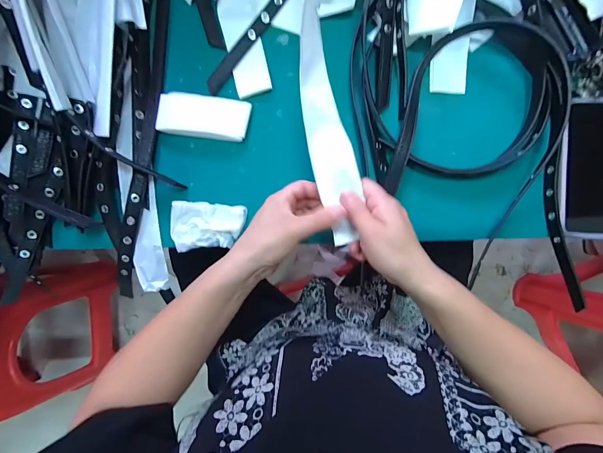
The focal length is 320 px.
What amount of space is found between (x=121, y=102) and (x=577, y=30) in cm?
59.5

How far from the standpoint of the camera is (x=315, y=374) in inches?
10.24

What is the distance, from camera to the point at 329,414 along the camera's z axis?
233mm

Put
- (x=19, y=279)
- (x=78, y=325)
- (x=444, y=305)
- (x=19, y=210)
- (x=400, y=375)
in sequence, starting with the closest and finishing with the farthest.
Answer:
1. (x=400, y=375)
2. (x=444, y=305)
3. (x=19, y=210)
4. (x=19, y=279)
5. (x=78, y=325)

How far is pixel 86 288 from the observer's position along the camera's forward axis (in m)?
1.051

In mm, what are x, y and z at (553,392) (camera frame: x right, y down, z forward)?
(223, 147, 281)

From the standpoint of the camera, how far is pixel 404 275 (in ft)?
0.956

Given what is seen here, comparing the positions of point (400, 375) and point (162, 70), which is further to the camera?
point (162, 70)

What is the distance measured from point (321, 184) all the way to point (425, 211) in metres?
0.177

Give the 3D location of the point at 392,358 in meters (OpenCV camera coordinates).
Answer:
(0.077, 0.111, 0.268)

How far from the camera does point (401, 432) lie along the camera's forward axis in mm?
217

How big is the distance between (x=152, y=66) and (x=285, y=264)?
83.0cm

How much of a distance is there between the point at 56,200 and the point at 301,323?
37.8 centimetres

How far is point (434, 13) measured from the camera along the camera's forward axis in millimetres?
382

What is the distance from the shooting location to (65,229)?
1.461ft

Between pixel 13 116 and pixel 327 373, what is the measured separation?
0.479 metres

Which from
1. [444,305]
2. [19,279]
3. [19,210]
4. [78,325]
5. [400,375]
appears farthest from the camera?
[78,325]

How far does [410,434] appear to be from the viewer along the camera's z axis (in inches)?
8.47

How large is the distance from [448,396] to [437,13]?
412mm

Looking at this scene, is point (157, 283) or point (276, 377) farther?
point (157, 283)

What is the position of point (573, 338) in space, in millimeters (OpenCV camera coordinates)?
(919, 379, 1075)

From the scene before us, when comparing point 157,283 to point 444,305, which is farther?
point 157,283

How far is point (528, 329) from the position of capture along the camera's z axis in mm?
1097
